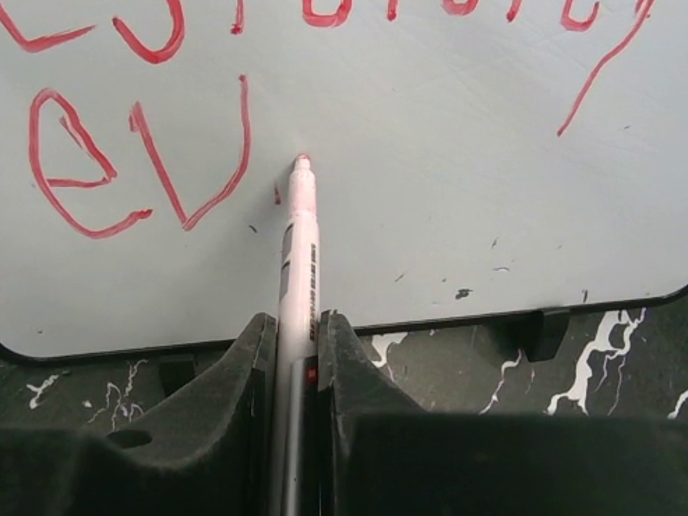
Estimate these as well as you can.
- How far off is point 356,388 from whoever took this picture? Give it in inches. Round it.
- About 4 inches
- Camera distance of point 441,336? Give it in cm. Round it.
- About 28 centimetres
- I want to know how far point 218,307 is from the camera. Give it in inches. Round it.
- About 9 inches
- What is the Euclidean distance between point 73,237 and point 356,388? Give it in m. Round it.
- About 0.13 metres
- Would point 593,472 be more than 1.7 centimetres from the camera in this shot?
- Yes
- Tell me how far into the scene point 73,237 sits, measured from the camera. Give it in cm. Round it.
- About 19 centimetres
